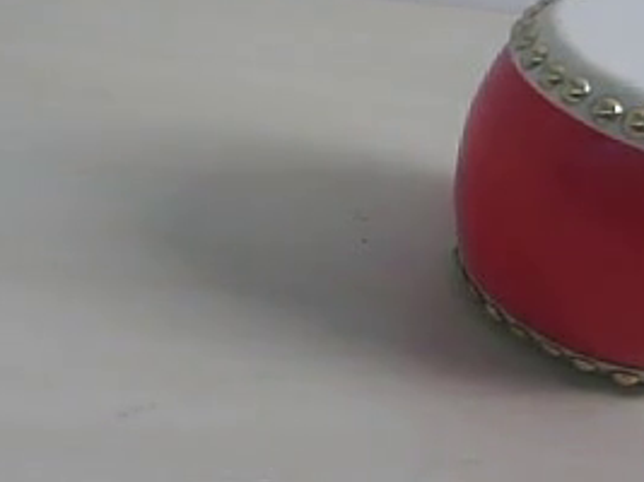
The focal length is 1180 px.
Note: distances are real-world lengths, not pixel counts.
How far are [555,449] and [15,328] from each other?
183mm

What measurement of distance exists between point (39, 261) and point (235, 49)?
0.660 ft

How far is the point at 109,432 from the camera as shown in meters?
0.36

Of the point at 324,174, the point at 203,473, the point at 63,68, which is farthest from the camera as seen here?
the point at 63,68

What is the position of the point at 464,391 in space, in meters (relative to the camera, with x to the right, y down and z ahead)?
(0.048, 0.051, 0.404)

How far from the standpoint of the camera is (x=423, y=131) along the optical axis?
21.59 inches

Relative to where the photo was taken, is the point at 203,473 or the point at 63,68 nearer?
the point at 203,473

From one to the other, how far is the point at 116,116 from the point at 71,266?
0.371 ft

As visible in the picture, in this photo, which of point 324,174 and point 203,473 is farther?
point 324,174

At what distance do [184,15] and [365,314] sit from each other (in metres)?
0.25

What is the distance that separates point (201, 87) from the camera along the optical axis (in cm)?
55.4

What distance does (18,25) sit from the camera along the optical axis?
0.58m

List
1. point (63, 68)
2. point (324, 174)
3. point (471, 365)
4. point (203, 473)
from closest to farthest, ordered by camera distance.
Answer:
point (203, 473) < point (471, 365) < point (324, 174) < point (63, 68)

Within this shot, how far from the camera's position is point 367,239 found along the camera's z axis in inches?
18.56

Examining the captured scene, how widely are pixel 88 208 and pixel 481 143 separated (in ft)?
0.51

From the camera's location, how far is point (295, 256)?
1.494 ft

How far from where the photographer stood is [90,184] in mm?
475

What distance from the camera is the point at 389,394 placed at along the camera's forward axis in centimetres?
39.7

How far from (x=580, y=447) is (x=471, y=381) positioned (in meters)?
0.04

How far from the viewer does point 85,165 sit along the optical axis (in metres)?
0.49

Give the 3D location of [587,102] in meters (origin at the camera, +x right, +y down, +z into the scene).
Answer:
(0.080, -0.042, 0.368)

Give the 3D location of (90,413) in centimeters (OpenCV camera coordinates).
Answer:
(-7.3, 5.4, 36.9)

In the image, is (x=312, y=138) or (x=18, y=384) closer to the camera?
(x=18, y=384)
